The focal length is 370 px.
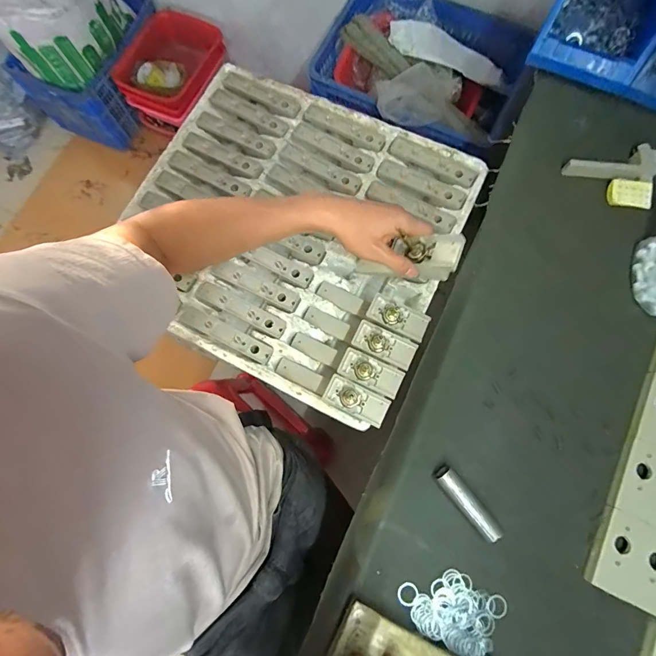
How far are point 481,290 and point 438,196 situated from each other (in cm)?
19.7

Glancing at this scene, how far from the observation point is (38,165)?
4.967 ft

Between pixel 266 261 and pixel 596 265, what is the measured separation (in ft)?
1.642

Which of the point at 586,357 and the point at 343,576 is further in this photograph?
the point at 586,357

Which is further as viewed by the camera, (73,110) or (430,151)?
(73,110)

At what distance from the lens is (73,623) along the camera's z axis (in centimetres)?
18.8

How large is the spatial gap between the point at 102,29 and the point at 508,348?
1.466 meters

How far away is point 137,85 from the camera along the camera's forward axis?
1.218m

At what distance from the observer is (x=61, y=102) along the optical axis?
1.287 meters

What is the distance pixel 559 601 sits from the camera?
434mm

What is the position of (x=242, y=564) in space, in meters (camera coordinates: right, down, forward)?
(-0.109, 0.303, 0.468)

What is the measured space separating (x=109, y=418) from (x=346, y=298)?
16.91 inches

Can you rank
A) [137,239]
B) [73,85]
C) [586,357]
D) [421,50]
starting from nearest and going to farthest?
[137,239] < [586,357] < [421,50] < [73,85]

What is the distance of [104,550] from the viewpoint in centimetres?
21.6

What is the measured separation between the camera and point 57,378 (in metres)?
0.210

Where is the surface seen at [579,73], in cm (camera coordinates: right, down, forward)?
(39.6, -40.0, 57.5)

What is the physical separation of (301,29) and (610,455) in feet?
5.080

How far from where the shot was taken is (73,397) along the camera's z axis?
0.719ft

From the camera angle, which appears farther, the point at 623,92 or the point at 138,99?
the point at 138,99

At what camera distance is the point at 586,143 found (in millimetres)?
580

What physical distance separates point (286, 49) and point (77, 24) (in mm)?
666

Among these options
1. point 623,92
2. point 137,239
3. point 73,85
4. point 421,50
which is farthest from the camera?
point 73,85

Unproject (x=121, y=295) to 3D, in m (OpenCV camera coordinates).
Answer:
(-0.172, -0.027, 0.305)
